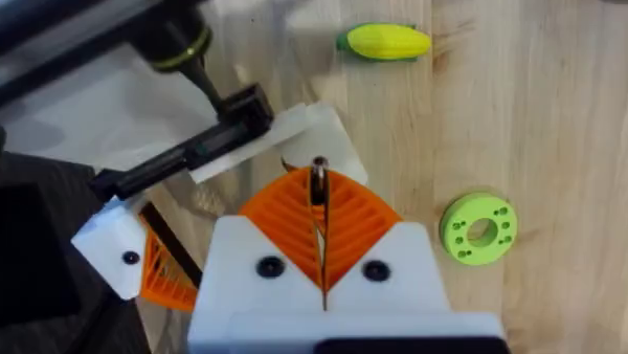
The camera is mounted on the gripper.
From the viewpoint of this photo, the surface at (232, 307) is 12.3 centimeters away.
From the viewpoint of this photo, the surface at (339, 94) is 39.3 centimeters away.
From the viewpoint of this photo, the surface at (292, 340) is 10.6 centimeters away.
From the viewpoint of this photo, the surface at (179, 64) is 9.9 centimeters away.
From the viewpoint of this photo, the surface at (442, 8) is 37.5 centimeters away.
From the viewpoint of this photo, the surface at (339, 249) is 15.3 centimeters away.
